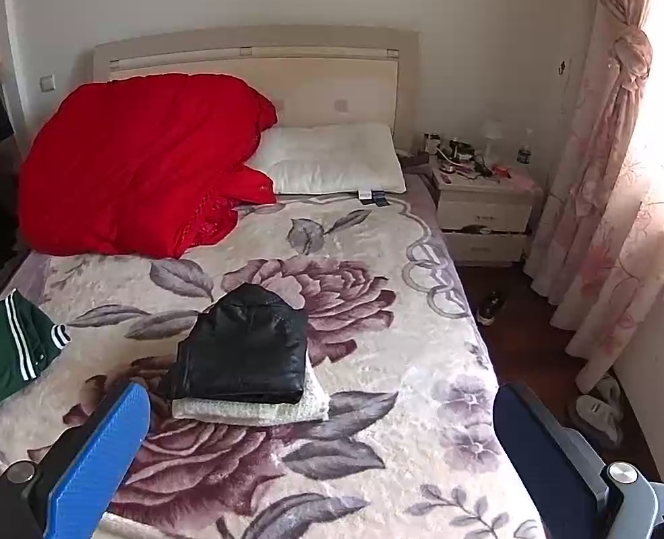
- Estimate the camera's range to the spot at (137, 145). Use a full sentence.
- The estimated depth of the spot at (137, 145) from the camera is 1.32 metres.
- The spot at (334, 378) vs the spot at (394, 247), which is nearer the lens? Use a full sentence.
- Checking the spot at (334, 378) against the spot at (394, 247), the one with less depth is the spot at (334, 378).
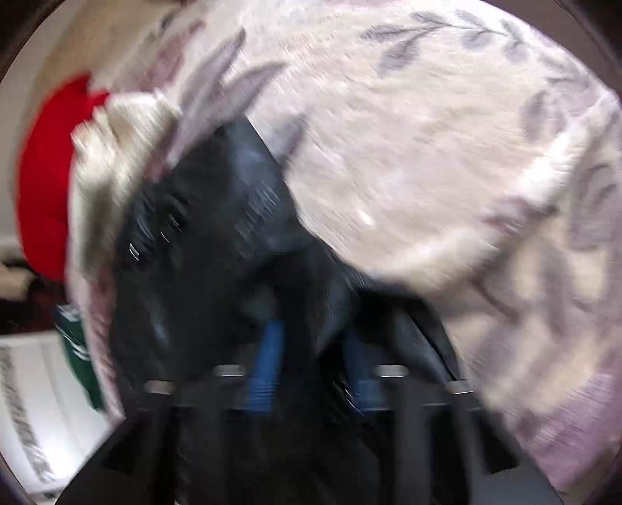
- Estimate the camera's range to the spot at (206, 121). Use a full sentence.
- The estimated depth of the spot at (206, 121) from the camera is 0.19 metres.
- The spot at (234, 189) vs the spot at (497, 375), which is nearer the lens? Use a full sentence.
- Checking the spot at (234, 189) against the spot at (497, 375), the one with less depth is the spot at (497, 375).
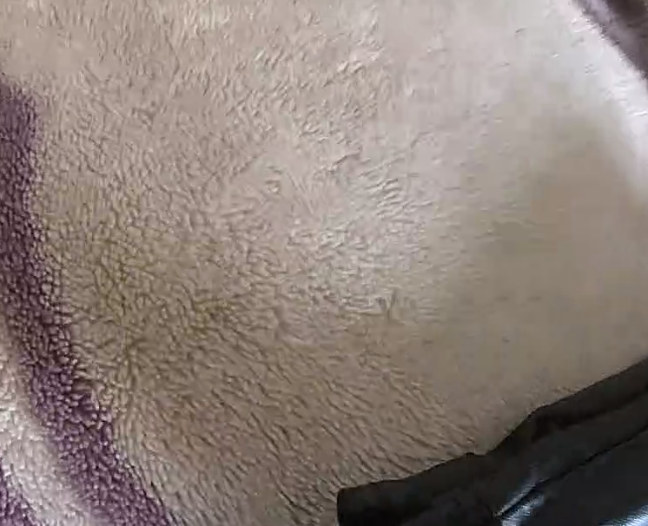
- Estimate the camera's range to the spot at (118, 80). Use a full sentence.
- The estimated depth of the spot at (118, 80) from the camera is 0.14 metres.
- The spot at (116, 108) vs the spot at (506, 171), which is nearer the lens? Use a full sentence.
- Checking the spot at (116, 108) against the spot at (506, 171), the one with less depth is the spot at (116, 108).
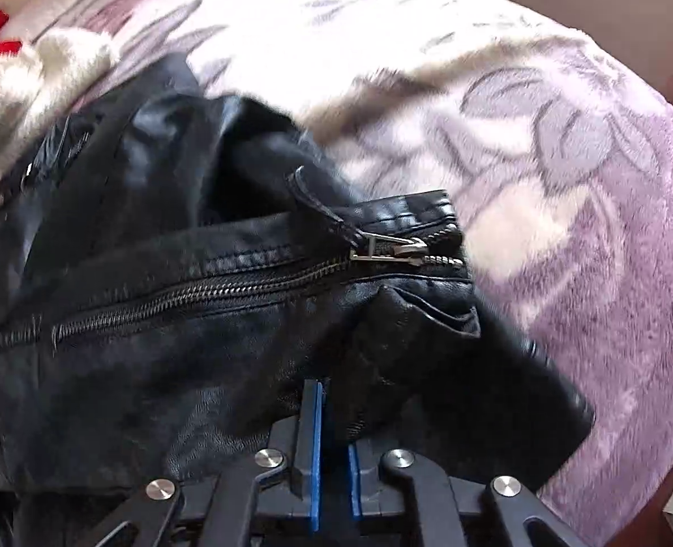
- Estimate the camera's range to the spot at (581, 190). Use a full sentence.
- The estimated depth of the spot at (581, 190) from the camera is 0.19 metres.
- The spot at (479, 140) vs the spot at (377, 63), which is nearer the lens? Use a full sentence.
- Checking the spot at (479, 140) against the spot at (377, 63), the one with less depth is the spot at (479, 140).
